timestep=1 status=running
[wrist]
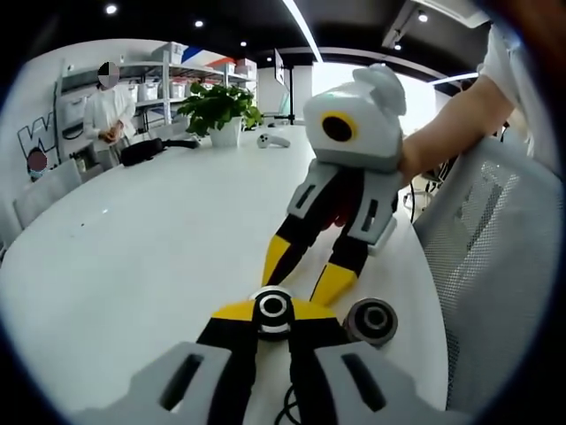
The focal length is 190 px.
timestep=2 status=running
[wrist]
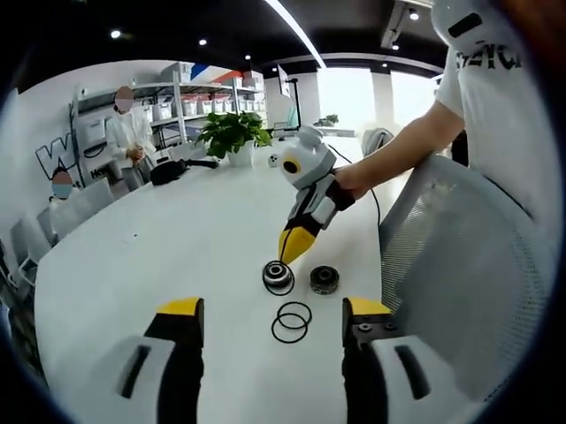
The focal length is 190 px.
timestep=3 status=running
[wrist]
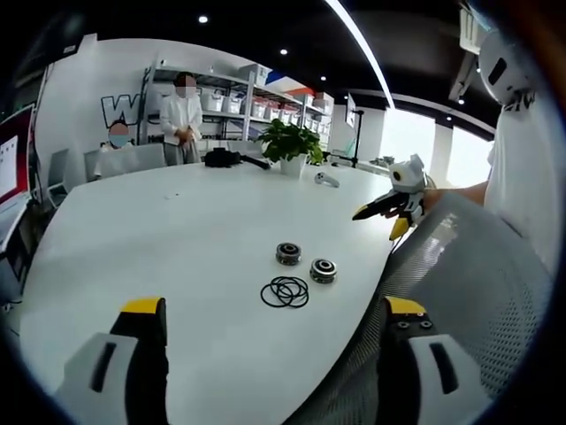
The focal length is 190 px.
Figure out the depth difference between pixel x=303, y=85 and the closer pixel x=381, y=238 Approximately 345.9 cm
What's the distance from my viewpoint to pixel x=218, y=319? Approximately 18.8 cm
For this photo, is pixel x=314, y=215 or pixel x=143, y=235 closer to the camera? Pixel x=143, y=235
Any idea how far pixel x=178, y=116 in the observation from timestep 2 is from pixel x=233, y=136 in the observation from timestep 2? Approximately 189.4 cm
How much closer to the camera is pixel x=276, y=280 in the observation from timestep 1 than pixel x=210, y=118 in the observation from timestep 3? 237.0 cm
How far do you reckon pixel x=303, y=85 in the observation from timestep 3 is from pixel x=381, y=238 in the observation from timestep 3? Approximately 481.7 cm
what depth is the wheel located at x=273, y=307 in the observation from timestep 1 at Approximately 12.8 cm
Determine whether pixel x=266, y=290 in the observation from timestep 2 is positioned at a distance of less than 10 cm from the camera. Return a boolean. False
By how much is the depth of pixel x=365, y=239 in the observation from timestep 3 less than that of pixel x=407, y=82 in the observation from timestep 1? 304.9 cm
